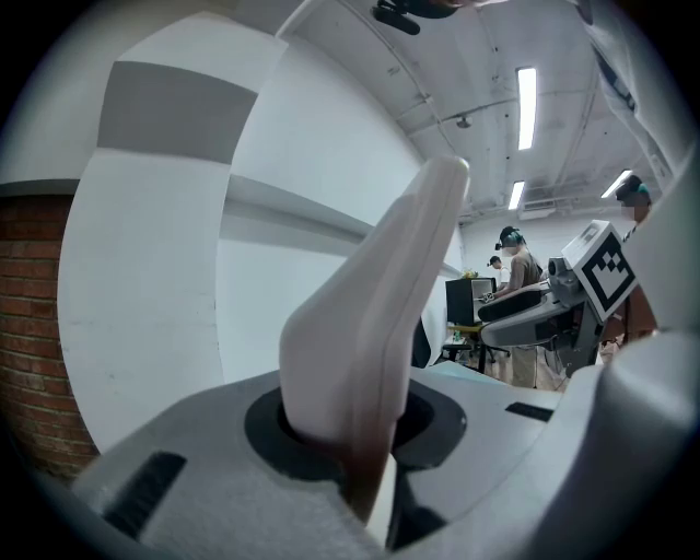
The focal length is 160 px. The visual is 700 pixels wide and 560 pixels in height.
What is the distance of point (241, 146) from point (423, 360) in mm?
1613

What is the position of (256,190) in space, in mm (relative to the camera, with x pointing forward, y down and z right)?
(473, -289, -313)

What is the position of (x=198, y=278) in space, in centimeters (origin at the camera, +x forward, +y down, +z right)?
(29.0, 0.3, -33.5)

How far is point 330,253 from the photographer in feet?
2.75

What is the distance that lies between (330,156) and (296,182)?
280mm

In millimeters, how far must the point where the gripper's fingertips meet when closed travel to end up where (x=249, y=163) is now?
591

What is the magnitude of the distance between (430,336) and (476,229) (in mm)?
4084

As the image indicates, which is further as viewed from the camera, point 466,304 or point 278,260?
point 466,304

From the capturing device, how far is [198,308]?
0.28 m

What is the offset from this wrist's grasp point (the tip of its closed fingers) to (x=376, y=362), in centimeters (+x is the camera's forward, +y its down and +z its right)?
(-5.8, -2.4, 0.1)

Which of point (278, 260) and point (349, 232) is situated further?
point (349, 232)

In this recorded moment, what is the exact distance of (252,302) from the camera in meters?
0.54

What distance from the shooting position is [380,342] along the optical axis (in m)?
0.05

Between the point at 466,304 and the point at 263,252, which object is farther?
the point at 466,304

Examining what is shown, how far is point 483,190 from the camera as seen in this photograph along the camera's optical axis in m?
2.94

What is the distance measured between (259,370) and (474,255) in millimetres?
5337

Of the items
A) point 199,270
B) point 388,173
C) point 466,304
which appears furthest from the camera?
point 466,304

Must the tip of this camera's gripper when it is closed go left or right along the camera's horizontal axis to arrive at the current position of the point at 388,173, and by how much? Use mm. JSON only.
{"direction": "right", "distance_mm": 280}

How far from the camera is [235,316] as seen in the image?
49.5 centimetres

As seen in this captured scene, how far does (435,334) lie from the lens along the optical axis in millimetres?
2101

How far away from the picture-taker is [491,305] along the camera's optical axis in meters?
0.20

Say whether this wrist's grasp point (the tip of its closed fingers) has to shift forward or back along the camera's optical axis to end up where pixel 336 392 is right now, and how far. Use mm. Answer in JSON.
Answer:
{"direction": "back", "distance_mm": 56}

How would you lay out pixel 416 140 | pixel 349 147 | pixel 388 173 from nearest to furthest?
1. pixel 349 147
2. pixel 388 173
3. pixel 416 140

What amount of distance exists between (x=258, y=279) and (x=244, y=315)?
5.55 inches

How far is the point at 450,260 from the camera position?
101.23 inches

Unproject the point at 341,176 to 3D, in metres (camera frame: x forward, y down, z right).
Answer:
(0.707, -0.474, -0.040)

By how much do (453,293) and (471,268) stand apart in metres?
3.43
